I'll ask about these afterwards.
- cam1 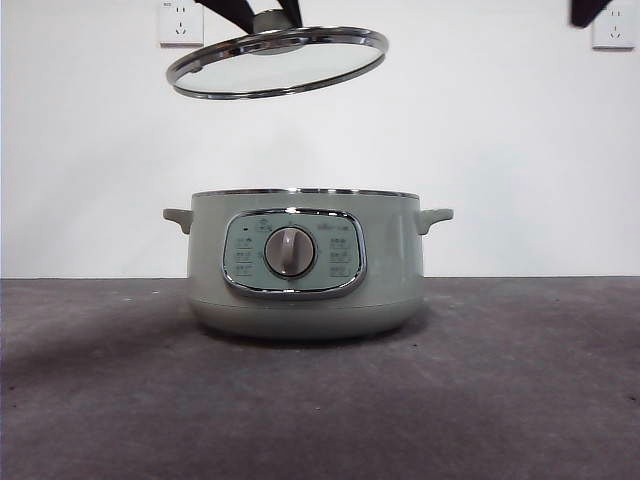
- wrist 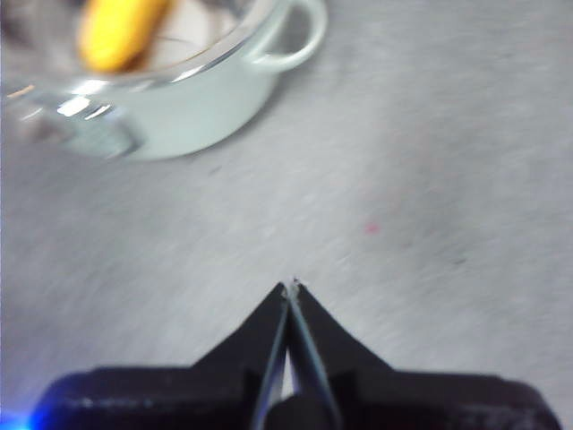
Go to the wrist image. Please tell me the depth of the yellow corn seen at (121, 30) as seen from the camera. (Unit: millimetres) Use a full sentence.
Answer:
The photo places the yellow corn seen at (121, 30) at a depth of 305 mm.
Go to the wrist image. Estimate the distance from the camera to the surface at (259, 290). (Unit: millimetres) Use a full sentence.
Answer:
The distance between the lens and the surface at (259, 290) is 362 mm.
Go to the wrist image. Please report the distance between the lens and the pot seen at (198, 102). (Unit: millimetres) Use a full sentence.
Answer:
From where the picture was taken, the pot seen at (198, 102) is about 285 mm away.
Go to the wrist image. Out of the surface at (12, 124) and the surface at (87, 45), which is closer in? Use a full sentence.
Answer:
Of the surface at (12, 124) and the surface at (87, 45), the lower depth value goes to the surface at (87, 45).
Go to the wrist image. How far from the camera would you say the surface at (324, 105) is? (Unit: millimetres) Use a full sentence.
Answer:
Along the camera's viewing axis, the surface at (324, 105) is 410 mm out.
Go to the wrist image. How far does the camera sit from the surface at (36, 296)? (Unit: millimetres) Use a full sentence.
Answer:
By my estimate, the surface at (36, 296) is 338 mm from the camera.
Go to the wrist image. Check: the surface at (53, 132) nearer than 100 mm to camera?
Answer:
No.
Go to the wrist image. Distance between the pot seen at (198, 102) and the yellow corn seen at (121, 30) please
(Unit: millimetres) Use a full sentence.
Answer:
Taking depth into account, the pot seen at (198, 102) and the yellow corn seen at (121, 30) are 88 mm apart.
